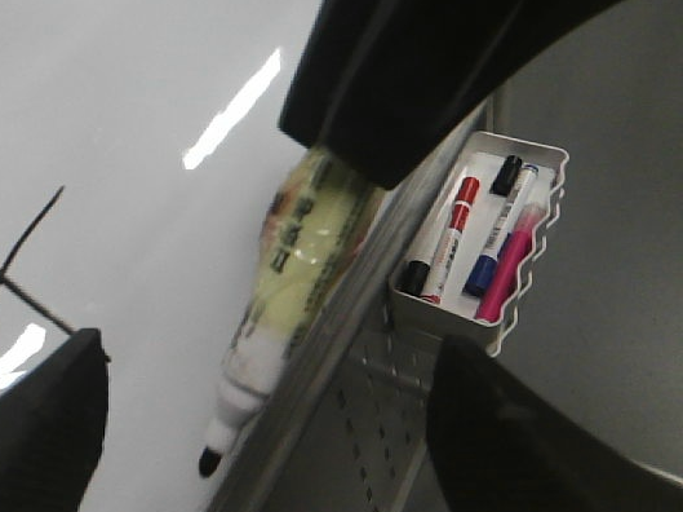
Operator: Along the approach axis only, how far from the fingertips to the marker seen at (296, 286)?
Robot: Around 0.041 meters forward.
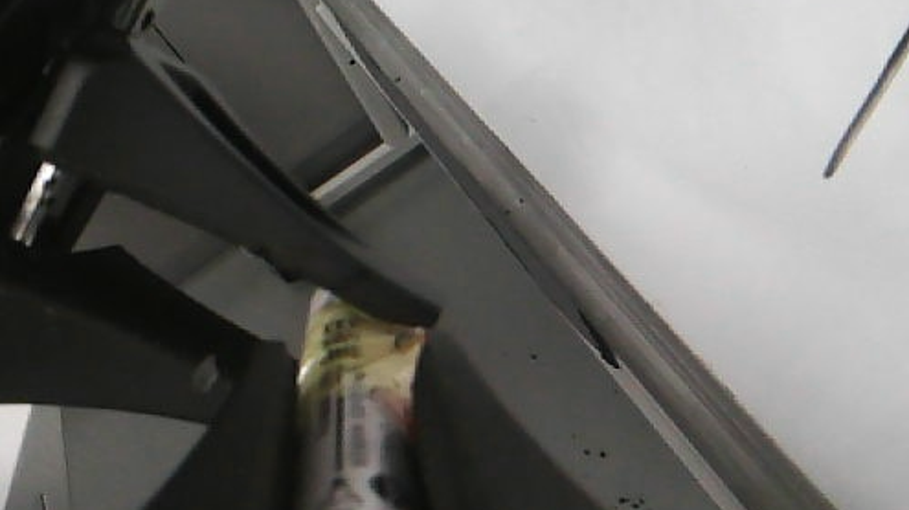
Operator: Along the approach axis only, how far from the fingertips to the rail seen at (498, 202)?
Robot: Around 0.199 meters forward.
